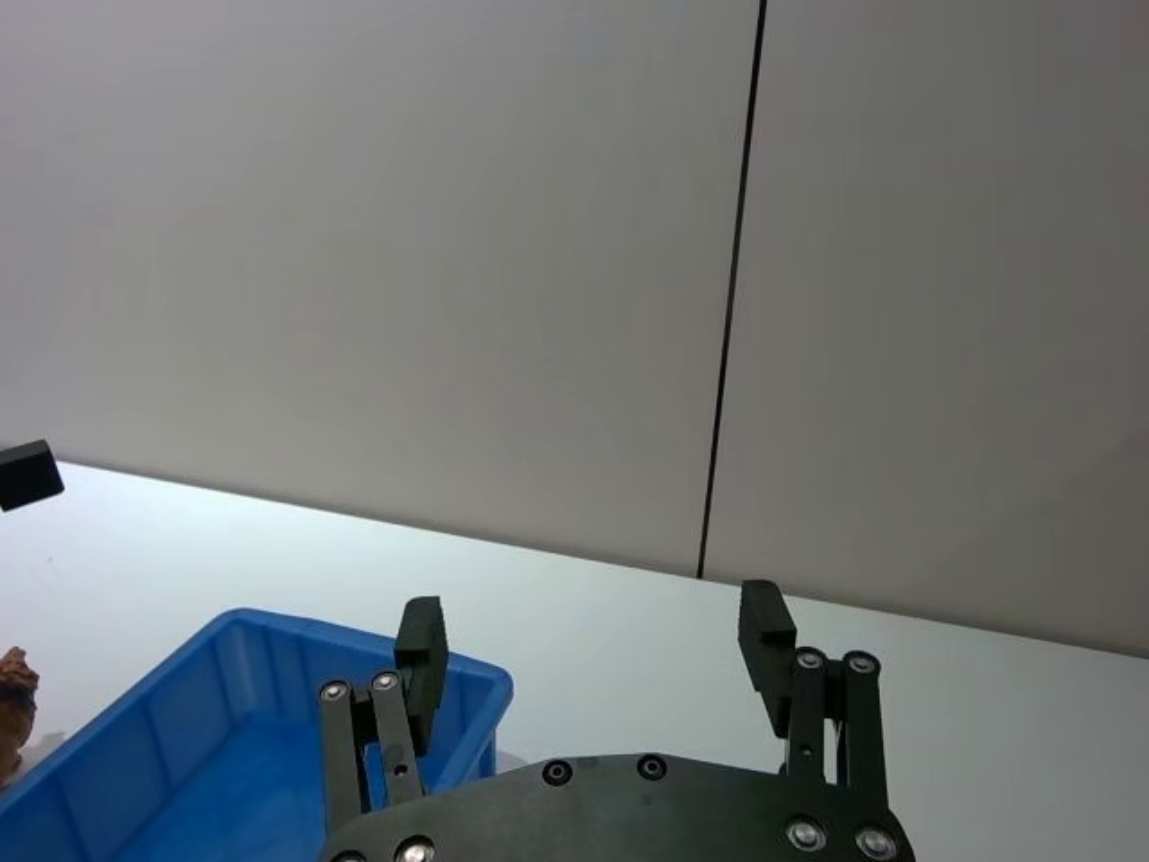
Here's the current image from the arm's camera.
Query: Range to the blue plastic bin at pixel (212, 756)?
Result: 0.391 m
